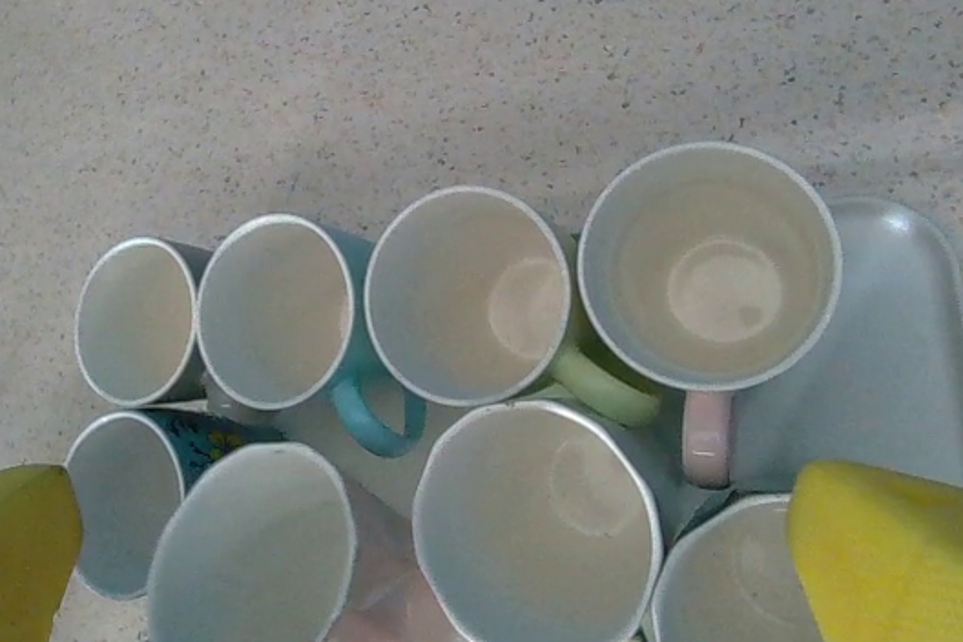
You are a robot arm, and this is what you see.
lateral move to align with the mug at (281, 332) (millimetres): left 67
tool tip to the mug at (281, 332) along axis (millimetres): 210
